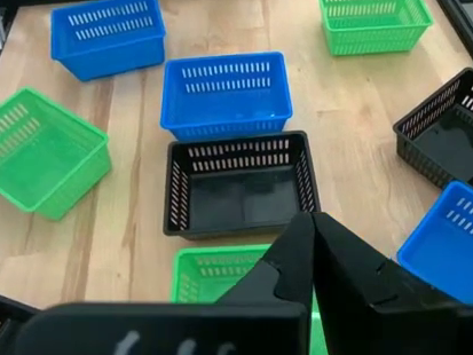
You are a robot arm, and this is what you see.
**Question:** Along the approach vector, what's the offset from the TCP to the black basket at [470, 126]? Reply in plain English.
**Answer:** I'd say 36.2 cm.

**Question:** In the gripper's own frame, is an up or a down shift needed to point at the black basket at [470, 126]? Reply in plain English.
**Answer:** It's down.

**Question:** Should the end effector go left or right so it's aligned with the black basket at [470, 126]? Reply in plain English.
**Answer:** That's right.

